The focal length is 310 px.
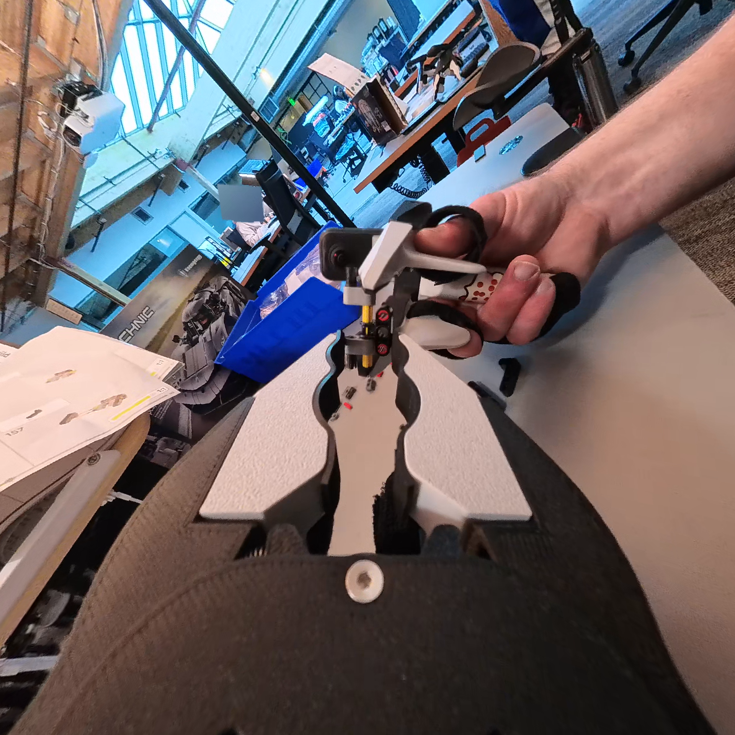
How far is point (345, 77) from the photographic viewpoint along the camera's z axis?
5.721ft

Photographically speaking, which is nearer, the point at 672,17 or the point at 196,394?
the point at 196,394

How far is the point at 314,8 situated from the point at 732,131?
7.132 metres

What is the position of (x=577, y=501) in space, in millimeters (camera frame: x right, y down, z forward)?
(44, 28, 65)

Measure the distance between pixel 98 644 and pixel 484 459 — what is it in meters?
0.076

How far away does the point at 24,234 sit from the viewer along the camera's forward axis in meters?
4.696

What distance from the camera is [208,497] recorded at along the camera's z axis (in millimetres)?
66

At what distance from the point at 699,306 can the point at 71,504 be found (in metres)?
0.513

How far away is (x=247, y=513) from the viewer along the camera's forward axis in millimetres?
63

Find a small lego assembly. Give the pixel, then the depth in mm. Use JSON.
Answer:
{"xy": [373, 325], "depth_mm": 145}

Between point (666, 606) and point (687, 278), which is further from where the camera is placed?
point (687, 278)

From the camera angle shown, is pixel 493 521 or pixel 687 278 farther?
pixel 687 278

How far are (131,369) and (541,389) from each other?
0.444 meters

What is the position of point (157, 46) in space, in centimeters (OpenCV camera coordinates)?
(-328.0, -500.6, 480.9)

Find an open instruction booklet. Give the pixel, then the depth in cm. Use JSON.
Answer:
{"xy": [79, 393], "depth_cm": 34.4}

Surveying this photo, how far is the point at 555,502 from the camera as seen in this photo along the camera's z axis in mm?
65

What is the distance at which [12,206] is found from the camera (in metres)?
4.019

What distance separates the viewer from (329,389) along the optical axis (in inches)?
4.00

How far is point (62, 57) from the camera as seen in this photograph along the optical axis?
3.311 m

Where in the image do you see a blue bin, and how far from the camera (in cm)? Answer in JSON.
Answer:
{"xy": [286, 330], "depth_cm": 51.5}
